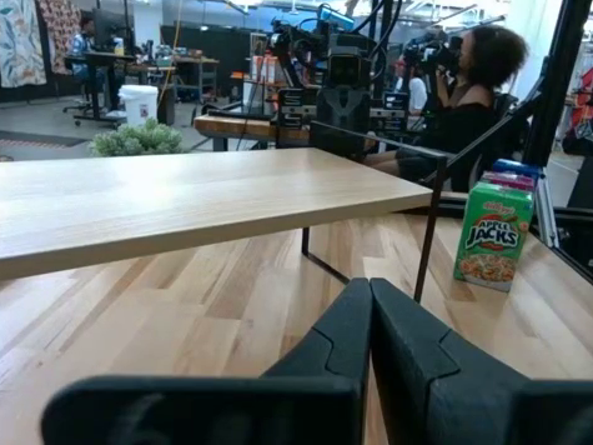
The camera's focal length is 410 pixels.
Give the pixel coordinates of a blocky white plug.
I don't see the blocky white plug anywhere in the frame.

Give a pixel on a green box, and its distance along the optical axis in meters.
(492, 234), 0.476 m

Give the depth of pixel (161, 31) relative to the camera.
~4.587 m.

